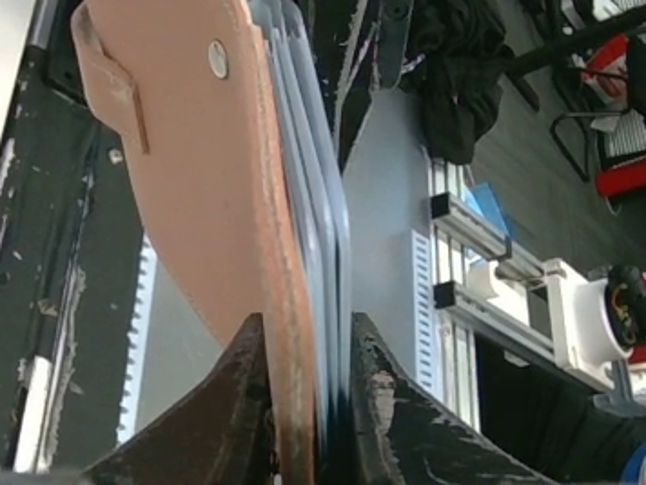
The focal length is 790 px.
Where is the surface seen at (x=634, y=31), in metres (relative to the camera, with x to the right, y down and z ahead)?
(1.636, -1.109, 4.098)

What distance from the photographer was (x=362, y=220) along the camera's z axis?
79.9 centimetres

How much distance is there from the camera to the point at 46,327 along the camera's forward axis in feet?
1.59

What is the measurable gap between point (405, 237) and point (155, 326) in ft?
1.24

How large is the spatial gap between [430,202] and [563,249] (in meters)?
2.98

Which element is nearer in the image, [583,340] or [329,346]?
[329,346]

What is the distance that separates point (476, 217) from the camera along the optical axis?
0.95 metres

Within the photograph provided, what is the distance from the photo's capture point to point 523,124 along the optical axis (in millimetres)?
3785

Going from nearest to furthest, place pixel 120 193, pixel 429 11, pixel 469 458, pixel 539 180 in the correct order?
pixel 469 458 → pixel 120 193 → pixel 429 11 → pixel 539 180

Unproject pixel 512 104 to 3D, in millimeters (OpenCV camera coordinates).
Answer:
(905, -660, 3739)

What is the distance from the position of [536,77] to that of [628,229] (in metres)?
1.16

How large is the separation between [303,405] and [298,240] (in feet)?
0.08

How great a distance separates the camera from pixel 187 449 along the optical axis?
8.4 cm

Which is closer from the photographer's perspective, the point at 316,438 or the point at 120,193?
the point at 316,438

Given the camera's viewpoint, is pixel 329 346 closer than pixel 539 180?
Yes

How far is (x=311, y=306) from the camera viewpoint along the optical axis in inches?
4.47

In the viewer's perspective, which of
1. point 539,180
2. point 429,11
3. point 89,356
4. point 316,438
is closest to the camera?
point 316,438

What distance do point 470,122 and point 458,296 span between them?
0.770 feet

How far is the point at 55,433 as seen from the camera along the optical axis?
0.47m

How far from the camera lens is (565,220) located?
3871 mm

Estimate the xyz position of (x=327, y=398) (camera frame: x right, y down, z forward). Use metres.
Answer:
(0.001, 0.022, 0.111)

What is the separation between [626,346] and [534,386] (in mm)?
134

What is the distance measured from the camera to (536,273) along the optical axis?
42.31 inches
